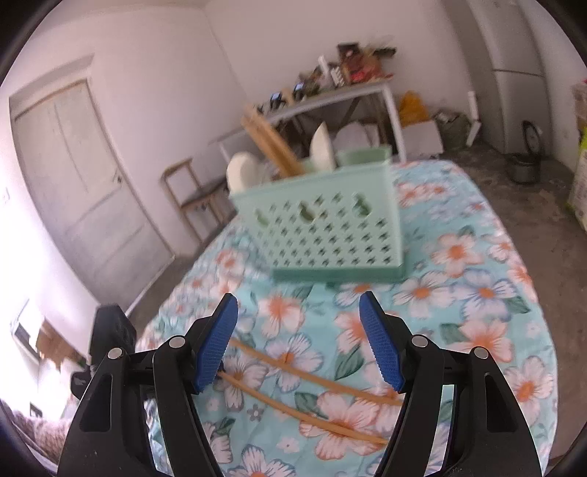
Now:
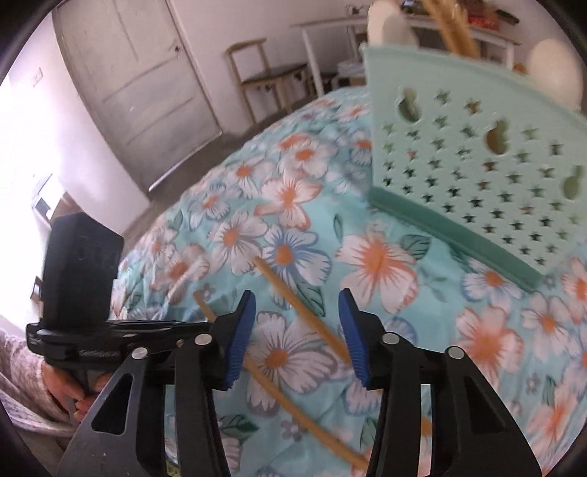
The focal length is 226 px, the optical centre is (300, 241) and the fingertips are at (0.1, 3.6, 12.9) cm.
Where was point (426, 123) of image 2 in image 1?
[273, 223]
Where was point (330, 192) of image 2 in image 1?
[248, 281]
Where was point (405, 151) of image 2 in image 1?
[273, 242]
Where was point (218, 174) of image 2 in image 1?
[181, 290]
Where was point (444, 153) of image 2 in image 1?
[290, 234]
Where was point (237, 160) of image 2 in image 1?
[191, 277]
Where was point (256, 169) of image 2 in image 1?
[203, 280]
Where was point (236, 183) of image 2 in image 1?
[193, 292]
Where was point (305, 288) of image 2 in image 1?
[243, 336]
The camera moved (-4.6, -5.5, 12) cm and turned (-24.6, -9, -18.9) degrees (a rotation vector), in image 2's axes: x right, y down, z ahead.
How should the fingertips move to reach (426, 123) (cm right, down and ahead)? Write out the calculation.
Same point in image 1: (273, 223)
Lens distortion: too large to triangulate
Depth ≈ 11.2 cm
Right of the camera ≈ 8.0 cm
Down from the camera ≈ -7.5 cm
Offset = (right, down, depth) - fingertips = (8.0, -7.5, 11.2) - (0.1, 3.6, 12.9) = (7.9, -11.1, -1.7) cm
If I closed now, would that point be between the fingertips? no
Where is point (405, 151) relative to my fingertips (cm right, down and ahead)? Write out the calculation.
Same point in image 1: (273, 242)
Lens distortion: too large to triangulate
Depth ≈ 14.1 cm
Right of the camera ≈ 7.6 cm
Down from the camera ≈ -6.5 cm
Offset = (right, down, depth) - fingertips = (7.6, -6.5, 14.1) - (0.1, 3.6, 12.9) = (7.5, -10.1, 1.2) cm
If I closed now, would that point be between the fingertips? no
